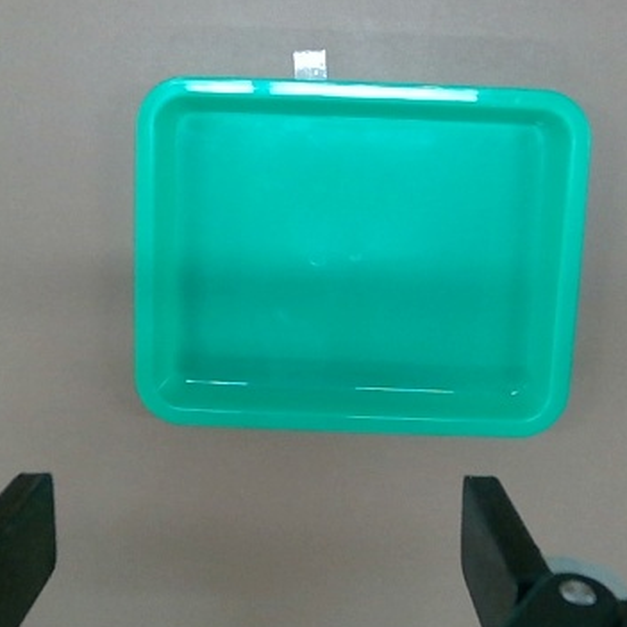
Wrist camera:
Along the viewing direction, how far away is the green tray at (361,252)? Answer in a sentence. From the viewpoint of this photo, the green tray at (361,252) is 54.3 centimeters away.
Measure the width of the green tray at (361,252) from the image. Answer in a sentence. The green tray at (361,252) measures 33.3 centimeters across.
